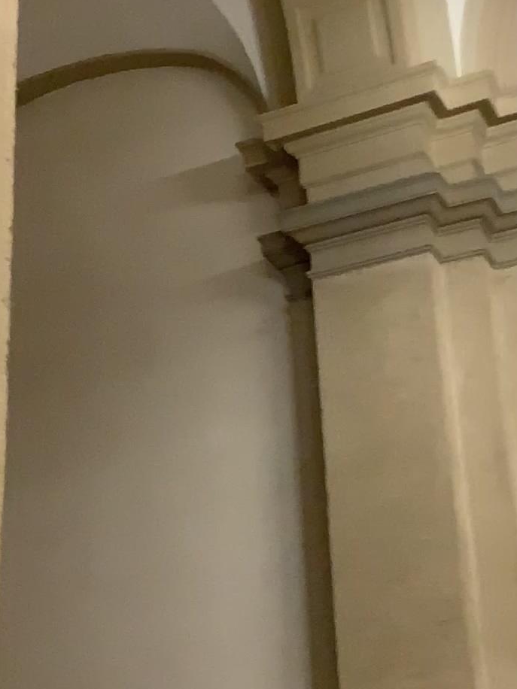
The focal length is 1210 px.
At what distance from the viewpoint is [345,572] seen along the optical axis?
15.6 feet

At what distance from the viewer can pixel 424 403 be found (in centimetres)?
486

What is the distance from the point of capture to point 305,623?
493 cm

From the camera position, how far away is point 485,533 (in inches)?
184

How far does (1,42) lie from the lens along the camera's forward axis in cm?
175

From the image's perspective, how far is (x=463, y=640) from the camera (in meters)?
4.52
